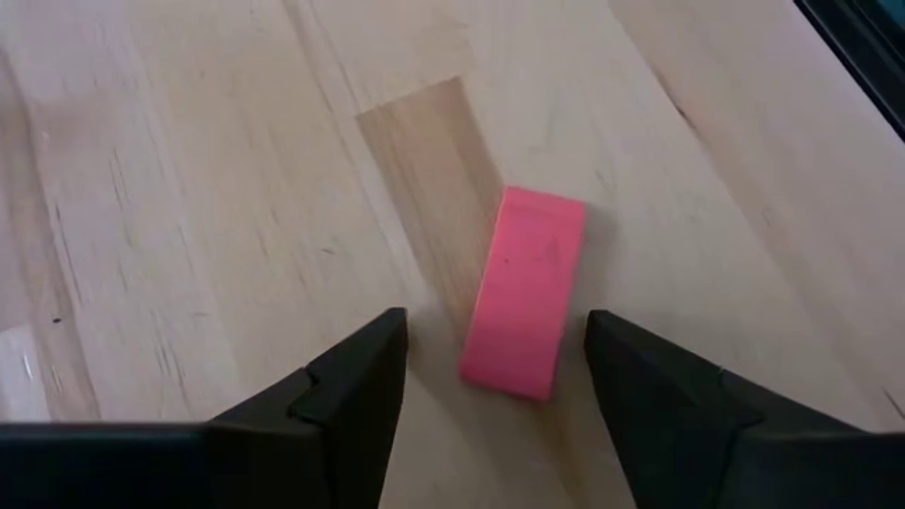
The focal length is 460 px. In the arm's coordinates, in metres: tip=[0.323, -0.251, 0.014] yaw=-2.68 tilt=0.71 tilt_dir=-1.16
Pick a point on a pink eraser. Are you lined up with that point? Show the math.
Pink eraser: at (523, 291)
Where the gripper would land if lowered vertically: (497, 337)
Offset right in the image ≈ 0.005 m
Offset up in the image ≈ 0.010 m
Image right, in the arm's axes = (cos(yaw), sin(yaw)) = (cos(-2.68), sin(-2.68)) = (-0.895, -0.445)
Image up, in the arm's axes = (-sin(yaw), cos(yaw)) = (0.445, -0.895)
Move = offset right * image right + offset up * image up = 0.005 * (-0.895, -0.445) + 0.010 * (0.445, -0.895) = (0.000, -0.011) m
Target = tip + move = (0.323, -0.251) + (0.000, -0.011) = (0.323, -0.262) m
Distance to move = sqrt(0.000^2 + (-0.011)^2) = 0.011 m
Lined up (within 0.02 m)? 0.011 < 0.02, so yes
